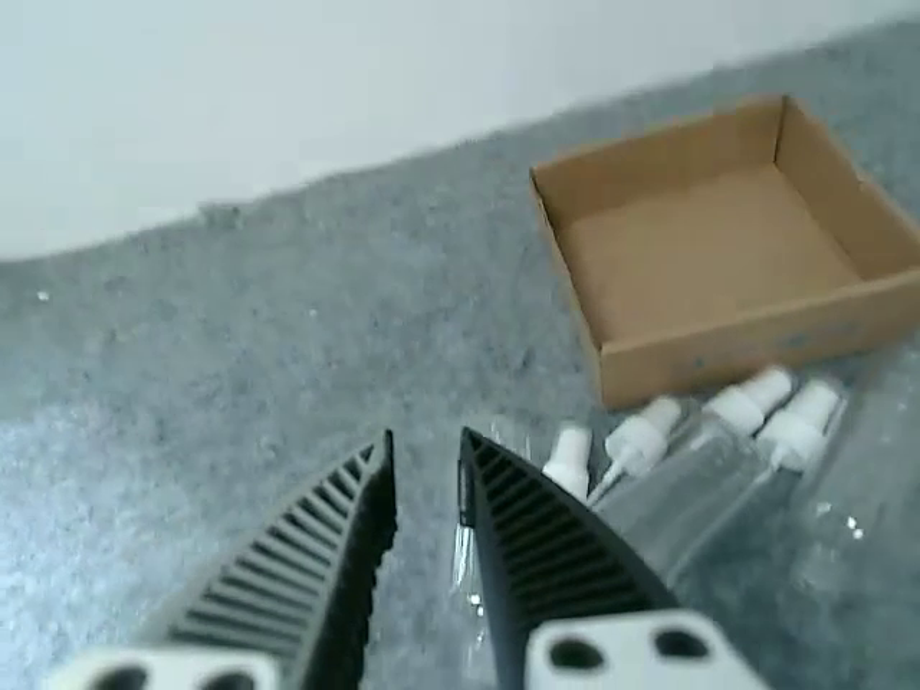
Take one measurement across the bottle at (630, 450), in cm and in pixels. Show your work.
Actual span ≈ 2.4 cm
Edge pixels: (612, 432), (650, 469)
Span in the image = sqrt((650 - 612)^2 + (469 - 432)^2) = 53 px
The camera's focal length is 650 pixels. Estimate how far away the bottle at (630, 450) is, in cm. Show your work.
Distance = focal length * actual span / span in the image = 650 * 2.4 / 53 = 29.4 cm
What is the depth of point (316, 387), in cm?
39.2
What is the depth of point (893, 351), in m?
0.32
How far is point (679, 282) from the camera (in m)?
0.38
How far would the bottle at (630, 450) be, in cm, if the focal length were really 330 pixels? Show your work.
Distance = focal length * actual span / span in the image = 330 * 2.4 / 53 = 14.9 cm
